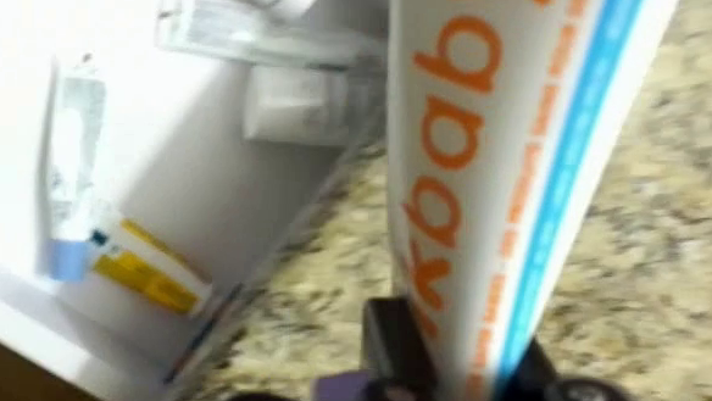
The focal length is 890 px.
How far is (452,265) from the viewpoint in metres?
0.134

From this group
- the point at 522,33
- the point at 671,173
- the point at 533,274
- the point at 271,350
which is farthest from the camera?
the point at 671,173

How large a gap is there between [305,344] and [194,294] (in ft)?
0.408

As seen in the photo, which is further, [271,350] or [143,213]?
[143,213]

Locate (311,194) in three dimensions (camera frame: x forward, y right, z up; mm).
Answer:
(470, -24, 3)

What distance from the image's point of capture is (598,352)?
1.313 ft

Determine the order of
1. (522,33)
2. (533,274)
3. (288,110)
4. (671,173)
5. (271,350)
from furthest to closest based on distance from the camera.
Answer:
1. (288,110)
2. (671,173)
3. (271,350)
4. (533,274)
5. (522,33)

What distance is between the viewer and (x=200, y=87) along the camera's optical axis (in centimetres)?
44.1

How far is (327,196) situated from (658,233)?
0.475 ft

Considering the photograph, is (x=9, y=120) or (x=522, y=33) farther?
(x=9, y=120)

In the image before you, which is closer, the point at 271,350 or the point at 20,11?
the point at 271,350

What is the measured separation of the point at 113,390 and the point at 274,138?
0.146 meters

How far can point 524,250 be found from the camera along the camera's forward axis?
0.129 m

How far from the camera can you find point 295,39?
445 mm

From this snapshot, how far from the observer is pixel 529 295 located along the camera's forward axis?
13.6cm

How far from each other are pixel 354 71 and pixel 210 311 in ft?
0.473

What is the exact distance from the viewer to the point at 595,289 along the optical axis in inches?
15.55

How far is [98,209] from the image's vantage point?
43.6cm

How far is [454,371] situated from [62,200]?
0.319 meters

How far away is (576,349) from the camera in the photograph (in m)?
0.397

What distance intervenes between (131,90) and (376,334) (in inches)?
11.99

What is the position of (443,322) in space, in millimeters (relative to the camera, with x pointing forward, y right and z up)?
(142, 14, -19)

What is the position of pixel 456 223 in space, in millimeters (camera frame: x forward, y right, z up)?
(130, 14, -3)
